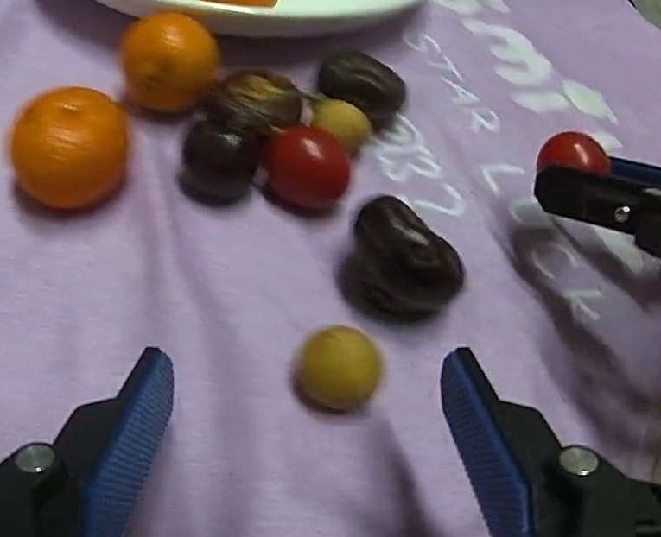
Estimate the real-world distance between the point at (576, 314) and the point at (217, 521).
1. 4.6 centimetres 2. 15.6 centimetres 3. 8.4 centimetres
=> 2
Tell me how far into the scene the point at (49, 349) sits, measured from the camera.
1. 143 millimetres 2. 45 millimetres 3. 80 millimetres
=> 1
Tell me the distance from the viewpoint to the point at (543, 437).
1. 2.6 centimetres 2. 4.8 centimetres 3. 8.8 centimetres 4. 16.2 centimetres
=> 3
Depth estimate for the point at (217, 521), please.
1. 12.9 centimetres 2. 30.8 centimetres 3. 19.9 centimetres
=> 1
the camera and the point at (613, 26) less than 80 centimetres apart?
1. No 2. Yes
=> 2
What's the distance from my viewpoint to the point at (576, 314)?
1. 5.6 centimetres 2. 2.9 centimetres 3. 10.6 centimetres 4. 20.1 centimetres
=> 4
